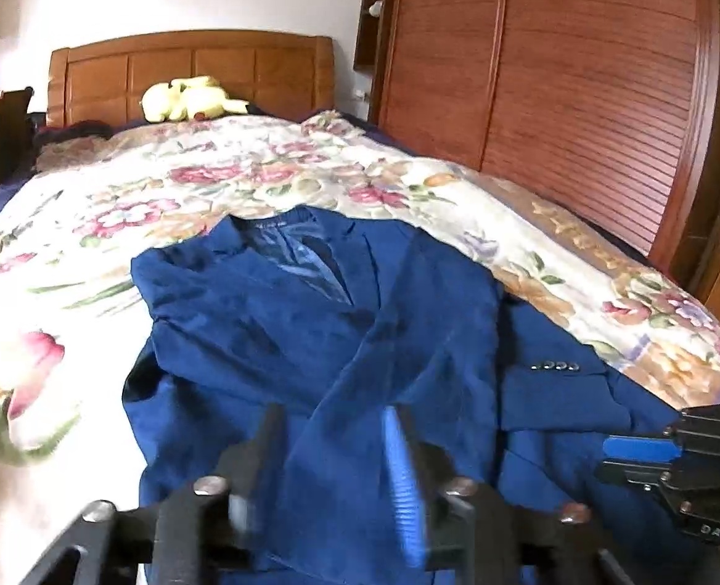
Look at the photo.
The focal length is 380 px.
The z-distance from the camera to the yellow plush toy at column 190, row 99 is 1296 millimetres.
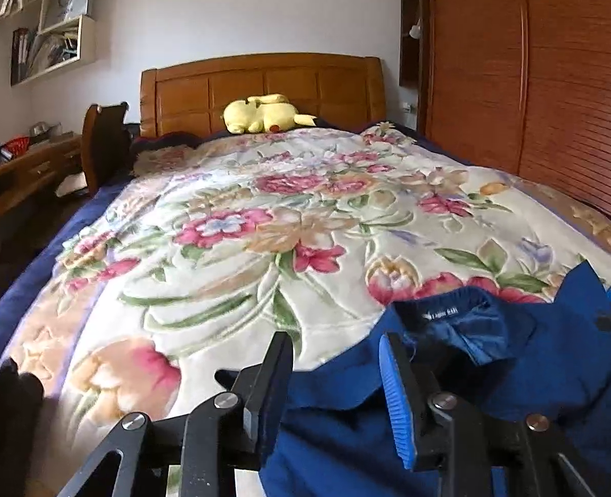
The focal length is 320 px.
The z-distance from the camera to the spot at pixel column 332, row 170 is 1024 millimetres.
